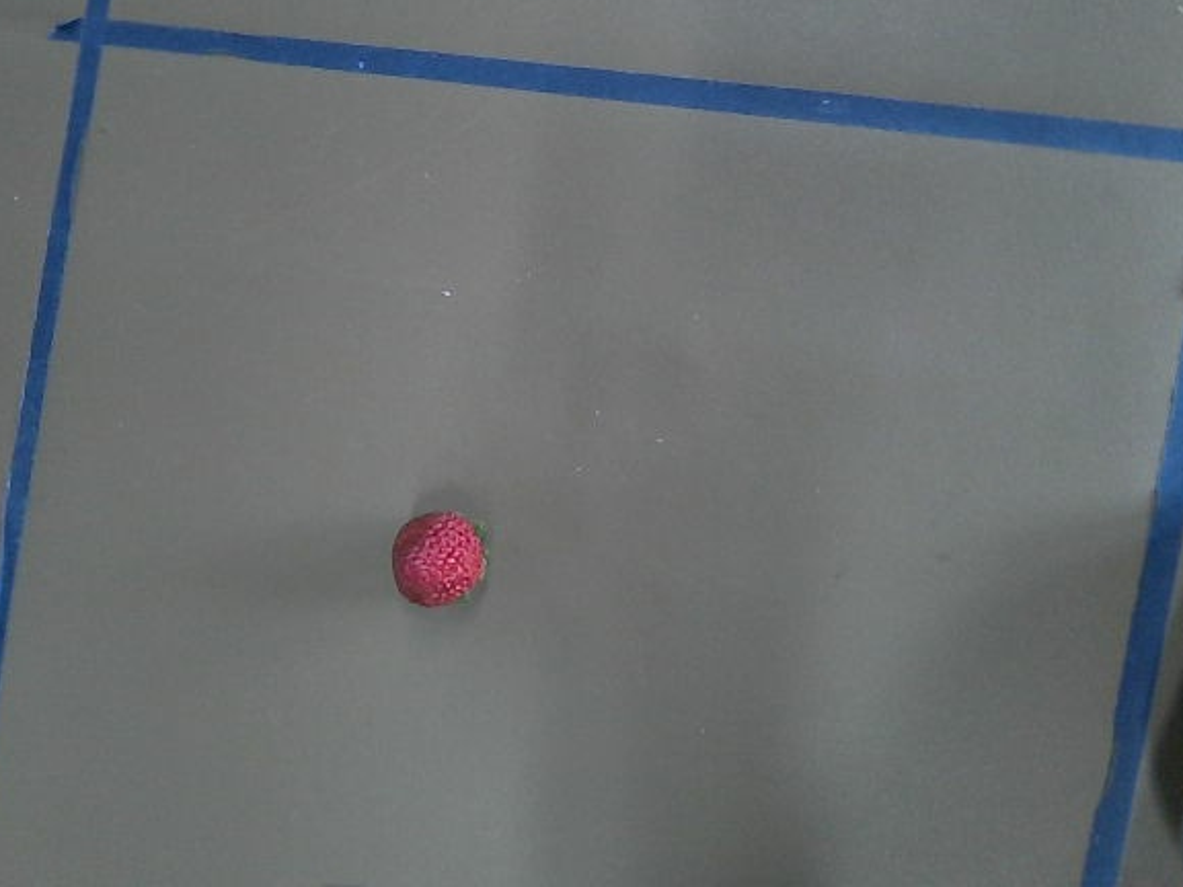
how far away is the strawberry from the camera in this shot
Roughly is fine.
approximately 12 in
